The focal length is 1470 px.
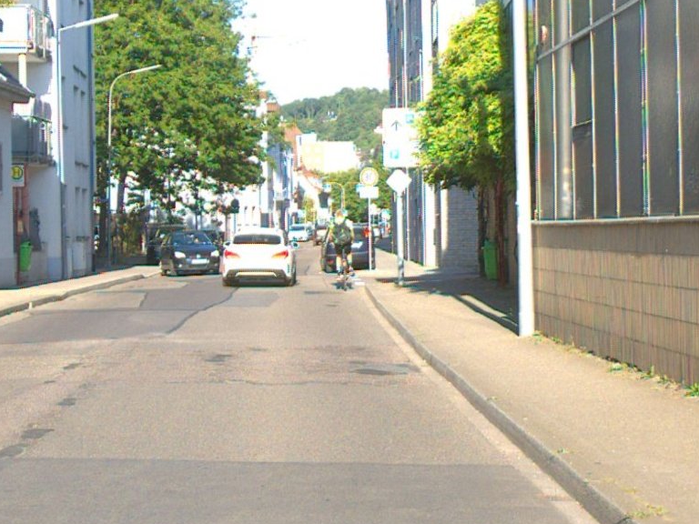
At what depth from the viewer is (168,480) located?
927 centimetres

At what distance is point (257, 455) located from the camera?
10244mm

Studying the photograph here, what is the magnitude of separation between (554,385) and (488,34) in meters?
17.8

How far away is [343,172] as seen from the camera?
4814cm

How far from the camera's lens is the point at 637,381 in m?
13.0

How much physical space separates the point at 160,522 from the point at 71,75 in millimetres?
39674

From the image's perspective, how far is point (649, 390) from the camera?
12400mm

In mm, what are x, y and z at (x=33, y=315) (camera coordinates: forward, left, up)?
(27865, 6032, -965)

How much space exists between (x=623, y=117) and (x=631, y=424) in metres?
4.55

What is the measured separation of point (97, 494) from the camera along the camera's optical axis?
8.69 m

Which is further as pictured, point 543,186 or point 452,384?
point 543,186

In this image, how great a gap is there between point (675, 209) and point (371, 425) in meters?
3.29

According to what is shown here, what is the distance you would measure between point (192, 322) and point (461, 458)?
14297 mm

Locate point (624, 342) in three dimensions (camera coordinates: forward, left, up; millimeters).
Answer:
(14237, -2644, -738)

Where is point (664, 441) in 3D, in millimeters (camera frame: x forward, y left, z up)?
(9829, -2083, -1132)

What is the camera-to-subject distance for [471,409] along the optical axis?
13.0 metres

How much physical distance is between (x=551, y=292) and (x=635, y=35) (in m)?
4.73

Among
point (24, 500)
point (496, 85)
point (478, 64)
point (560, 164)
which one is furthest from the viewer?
point (478, 64)

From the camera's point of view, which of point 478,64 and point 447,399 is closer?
point 447,399

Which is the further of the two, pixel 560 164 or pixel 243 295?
pixel 243 295

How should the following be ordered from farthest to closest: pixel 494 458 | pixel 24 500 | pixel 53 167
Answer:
pixel 53 167, pixel 494 458, pixel 24 500

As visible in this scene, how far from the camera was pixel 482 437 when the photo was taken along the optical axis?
11225 mm

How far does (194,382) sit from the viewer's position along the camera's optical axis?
14714mm
